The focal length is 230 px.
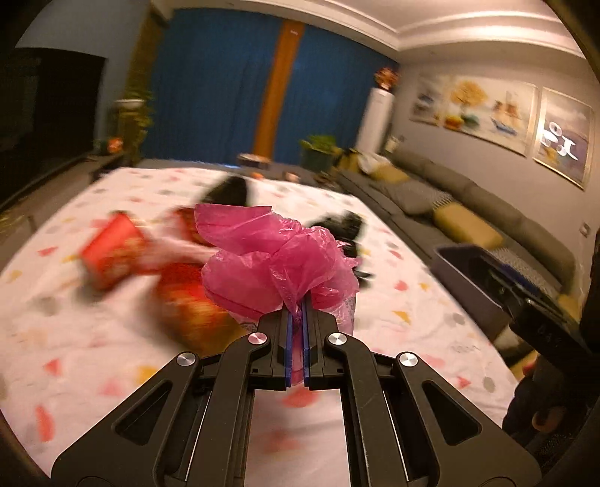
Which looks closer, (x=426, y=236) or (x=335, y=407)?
(x=335, y=407)

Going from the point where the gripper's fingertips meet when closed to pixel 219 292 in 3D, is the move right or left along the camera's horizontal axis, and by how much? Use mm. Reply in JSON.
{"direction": "left", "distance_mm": 39}

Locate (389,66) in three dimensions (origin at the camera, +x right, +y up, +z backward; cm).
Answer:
(150.0, 282.3, -272.3)

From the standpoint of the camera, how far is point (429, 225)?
1719 millimetres

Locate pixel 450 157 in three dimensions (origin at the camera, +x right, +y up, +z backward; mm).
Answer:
(1733, 925, -2067)

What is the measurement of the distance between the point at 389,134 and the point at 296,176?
2551 millimetres

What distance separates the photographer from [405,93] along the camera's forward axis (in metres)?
2.68

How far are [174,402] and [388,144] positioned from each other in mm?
3673

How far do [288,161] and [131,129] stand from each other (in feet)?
7.31

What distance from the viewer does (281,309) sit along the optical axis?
0.315ft

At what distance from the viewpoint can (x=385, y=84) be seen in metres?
2.70

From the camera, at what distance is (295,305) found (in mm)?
98

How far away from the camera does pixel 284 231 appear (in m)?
0.11

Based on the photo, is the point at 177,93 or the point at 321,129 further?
the point at 321,129

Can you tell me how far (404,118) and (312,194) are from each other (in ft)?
10.14

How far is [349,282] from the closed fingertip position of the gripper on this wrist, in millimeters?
33

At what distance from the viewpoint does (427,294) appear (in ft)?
1.13

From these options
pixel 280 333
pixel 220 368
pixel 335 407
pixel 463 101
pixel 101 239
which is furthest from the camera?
pixel 463 101

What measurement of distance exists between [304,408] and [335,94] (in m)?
3.60

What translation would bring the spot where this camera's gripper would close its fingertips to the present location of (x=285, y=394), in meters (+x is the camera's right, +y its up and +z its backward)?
(-0.011, -0.098, -0.031)

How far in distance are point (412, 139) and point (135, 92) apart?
11.098ft

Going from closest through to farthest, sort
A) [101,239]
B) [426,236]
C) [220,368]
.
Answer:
[220,368] → [101,239] → [426,236]

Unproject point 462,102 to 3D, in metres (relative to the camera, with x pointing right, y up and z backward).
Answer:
(1.890, 1.558, -1.754)

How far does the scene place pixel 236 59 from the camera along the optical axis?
2.32 meters

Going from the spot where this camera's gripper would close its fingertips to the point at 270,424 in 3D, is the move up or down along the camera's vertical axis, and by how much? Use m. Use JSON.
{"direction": "down", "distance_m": 0.110}

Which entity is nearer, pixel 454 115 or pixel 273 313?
pixel 273 313

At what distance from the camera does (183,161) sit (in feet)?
9.36
